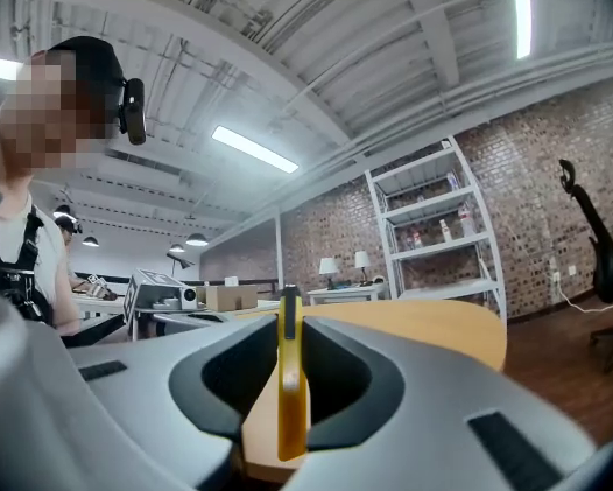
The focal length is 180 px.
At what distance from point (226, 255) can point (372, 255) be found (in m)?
4.230

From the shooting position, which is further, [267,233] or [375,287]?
[267,233]

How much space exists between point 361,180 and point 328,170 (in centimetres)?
55.9

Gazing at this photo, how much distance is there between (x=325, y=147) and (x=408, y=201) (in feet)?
5.032

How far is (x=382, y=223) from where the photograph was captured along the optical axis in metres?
1.694

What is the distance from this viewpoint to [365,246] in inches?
94.98

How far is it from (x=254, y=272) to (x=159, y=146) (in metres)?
3.158

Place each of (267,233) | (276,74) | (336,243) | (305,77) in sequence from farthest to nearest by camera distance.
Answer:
(267,233) → (336,243) → (305,77) → (276,74)

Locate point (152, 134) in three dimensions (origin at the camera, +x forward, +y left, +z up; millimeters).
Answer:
(1626, 2164, 1513)

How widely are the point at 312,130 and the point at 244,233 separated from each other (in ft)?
10.597

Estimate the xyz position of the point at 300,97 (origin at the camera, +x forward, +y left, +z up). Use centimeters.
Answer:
(134.4, 3.9, 141.9)

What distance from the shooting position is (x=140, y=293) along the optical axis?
15.2 cm

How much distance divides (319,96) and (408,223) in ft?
6.275

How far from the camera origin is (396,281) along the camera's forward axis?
202.6cm

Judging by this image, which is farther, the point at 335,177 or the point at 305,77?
the point at 335,177

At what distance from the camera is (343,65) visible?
130.4 cm

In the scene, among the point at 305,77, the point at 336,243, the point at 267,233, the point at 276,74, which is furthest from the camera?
the point at 267,233

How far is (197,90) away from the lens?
127.9 cm

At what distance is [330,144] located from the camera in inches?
99.14

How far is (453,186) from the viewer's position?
131.3cm

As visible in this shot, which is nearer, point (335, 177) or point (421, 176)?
point (421, 176)

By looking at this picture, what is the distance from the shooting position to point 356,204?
2.542 m

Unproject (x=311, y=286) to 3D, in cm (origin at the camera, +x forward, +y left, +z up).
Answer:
(296.6, -9.2, -69.3)
